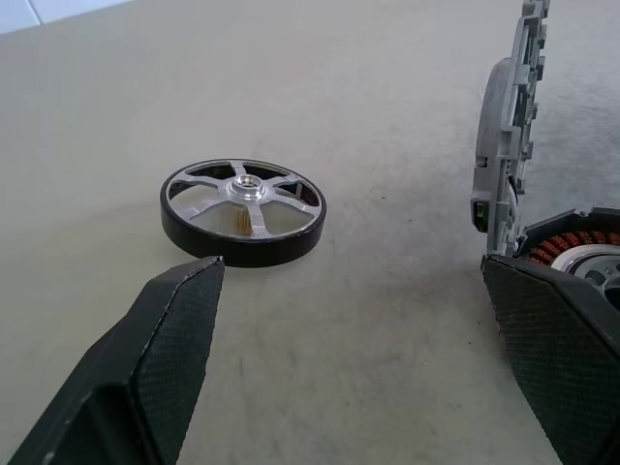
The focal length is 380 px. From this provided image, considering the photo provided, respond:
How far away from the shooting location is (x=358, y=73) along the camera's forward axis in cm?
33.5

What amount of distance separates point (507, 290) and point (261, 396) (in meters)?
0.10

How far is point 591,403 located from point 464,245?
0.443ft

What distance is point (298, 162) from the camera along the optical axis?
24.6 cm

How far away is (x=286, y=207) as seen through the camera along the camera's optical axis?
185mm

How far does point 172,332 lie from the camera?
0.07m

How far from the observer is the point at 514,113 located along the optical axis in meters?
0.11

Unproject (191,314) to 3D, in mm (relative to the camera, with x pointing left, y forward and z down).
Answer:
(24, 79, 16)

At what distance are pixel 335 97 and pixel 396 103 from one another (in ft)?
0.16

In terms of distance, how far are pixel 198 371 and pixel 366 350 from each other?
8.7 cm

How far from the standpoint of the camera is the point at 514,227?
0.14 metres

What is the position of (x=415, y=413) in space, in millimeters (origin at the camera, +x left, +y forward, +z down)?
(-38, 136, 64)

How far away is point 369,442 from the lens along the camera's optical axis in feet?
0.42

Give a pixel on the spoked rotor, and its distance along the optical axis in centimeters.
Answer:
(241,208), 17.8 centimeters

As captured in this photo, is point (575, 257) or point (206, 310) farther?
point (575, 257)

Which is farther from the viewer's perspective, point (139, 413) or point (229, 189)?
point (229, 189)

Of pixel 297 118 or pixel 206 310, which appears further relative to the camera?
pixel 297 118

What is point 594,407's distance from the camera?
62mm
